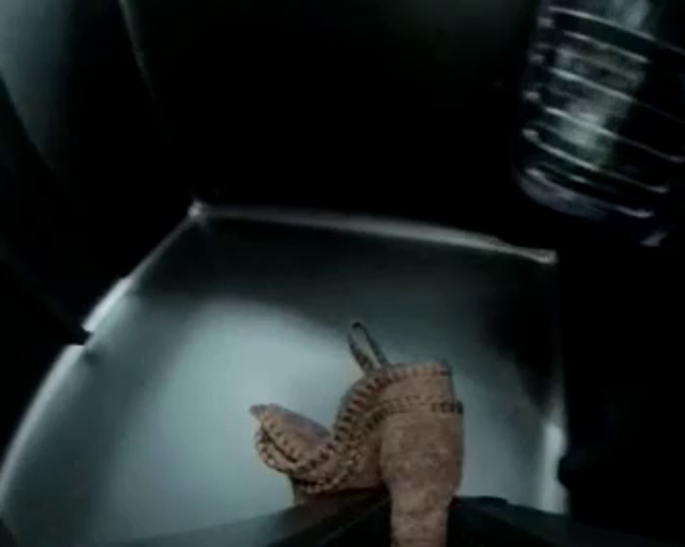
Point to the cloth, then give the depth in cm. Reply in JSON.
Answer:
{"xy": [387, 434], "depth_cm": 9.0}

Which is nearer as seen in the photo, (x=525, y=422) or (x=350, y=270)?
(x=525, y=422)

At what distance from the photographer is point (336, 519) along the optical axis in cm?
6.9

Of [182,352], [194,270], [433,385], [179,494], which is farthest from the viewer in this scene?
[194,270]

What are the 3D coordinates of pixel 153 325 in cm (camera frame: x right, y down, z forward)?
(-12.4, 2.9, 19.4)

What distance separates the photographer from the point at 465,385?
0.429ft

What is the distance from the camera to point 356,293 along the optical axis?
180 millimetres

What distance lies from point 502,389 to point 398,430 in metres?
0.068

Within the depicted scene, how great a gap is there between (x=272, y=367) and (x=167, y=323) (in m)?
0.085

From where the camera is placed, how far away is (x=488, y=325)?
0.150 m

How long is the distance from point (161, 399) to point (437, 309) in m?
0.159

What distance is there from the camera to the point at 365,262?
19.6 centimetres

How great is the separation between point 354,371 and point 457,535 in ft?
0.291

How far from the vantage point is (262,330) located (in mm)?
175

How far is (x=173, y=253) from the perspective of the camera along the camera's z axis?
23.9 centimetres

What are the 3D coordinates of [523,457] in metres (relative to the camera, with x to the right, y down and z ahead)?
(0.075, 0.077, 0.101)

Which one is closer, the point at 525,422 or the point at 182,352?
the point at 525,422

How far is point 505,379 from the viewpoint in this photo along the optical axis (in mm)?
128
